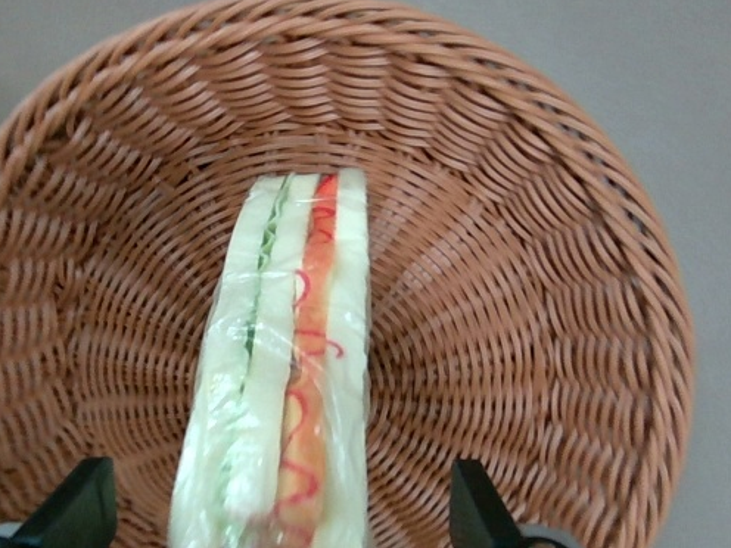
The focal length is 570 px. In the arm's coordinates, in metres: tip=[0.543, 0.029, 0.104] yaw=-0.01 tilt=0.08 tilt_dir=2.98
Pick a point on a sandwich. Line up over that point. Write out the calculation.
Sandwich: pixel (282, 395)
Spot straight below the gripper: (287, 467)
Error right in the image ≈ -0.002 m
Error up in the image ≈ 0.021 m
Image right, in the arm's axes = (cos(yaw), sin(yaw)) = (cos(-0.01), sin(-0.01)) = (1.000, -0.010)
Image up, in the arm's axes = (-sin(yaw), cos(yaw)) = (0.010, 1.000)
Move = error right * image right + error up * image up = -0.002 * (1.000, -0.010) + 0.021 * (0.010, 1.000) = (-0.002, 0.021) m
Target = tip + move = (0.543, 0.029) + (-0.002, 0.021) = (0.541, 0.050) m
Length of the move = sqrt((-0.002)^2 + 0.021^2) = 0.021 m
Already lined up (within 0.02 m)? 0.021 >= 0.02, so no
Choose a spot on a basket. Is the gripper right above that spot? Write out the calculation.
Basket: pixel (31, 292)
Spot straight below the gripper: (287, 467)
Error right in the image ≈ -0.120 m
Error up in the image ≈ 0.039 m
Image right, in the arm's axes = (cos(yaw), sin(yaw)) = (cos(-0.01), sin(-0.01)) = (1.000, -0.010)
Image up, in the arm's axes = (-sin(yaw), cos(yaw)) = (0.010, 1.000)
Move = error right * image right + error up * image up = -0.120 * (1.000, -0.010) + 0.039 * (0.010, 1.000) = (-0.120, 0.040) m
Target = tip + move = (0.543, 0.029) + (-0.120, 0.040) = (0.423, 0.069) m
Length of the move = sqrt((-0.120)^2 + 0.040^2) = 0.126 m
Lined up (within 0.02 m)? 0.126 >= 0.02, so no
